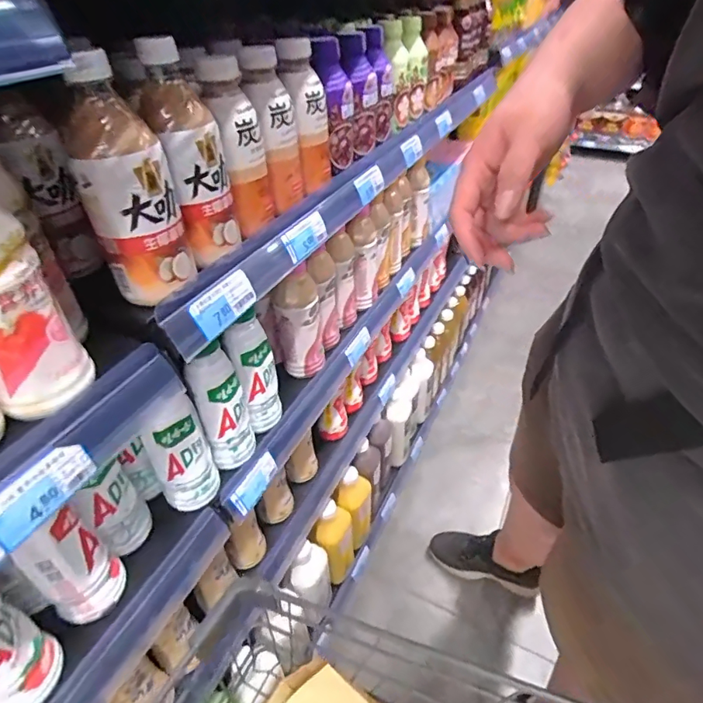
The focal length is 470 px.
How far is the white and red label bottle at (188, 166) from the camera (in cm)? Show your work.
Edges: (147, 36), (229, 253)
Real size ≈ 20.7 cm
Size in pixels = √((229 − 147)² + (253 − 36)²) = 232 px
Depth = focal length × real size ÷ size in pixels = 470 × 20.7 ÷ 232 = 41.9 cm
